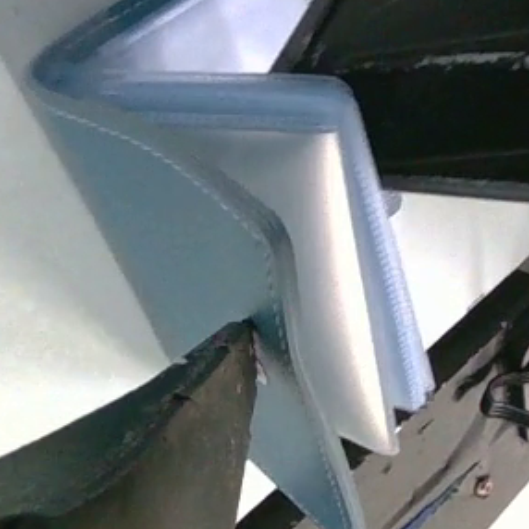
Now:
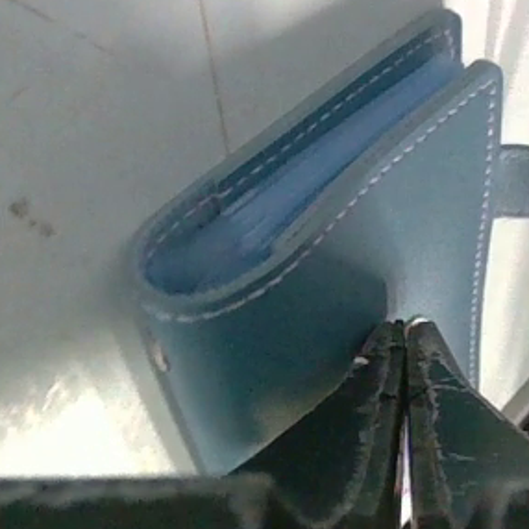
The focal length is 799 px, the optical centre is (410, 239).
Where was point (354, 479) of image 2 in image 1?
on the gripper
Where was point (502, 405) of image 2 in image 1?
out of view
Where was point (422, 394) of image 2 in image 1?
on the gripper
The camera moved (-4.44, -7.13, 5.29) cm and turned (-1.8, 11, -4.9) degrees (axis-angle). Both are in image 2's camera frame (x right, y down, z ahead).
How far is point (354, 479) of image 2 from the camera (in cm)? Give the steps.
Match in image 1: it moves with the camera, so can't triangulate
Depth by eye ≈ 7.8 cm
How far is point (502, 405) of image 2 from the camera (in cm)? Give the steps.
Match in image 1: out of view, so can't triangulate
Depth by eye ≈ 30.0 cm
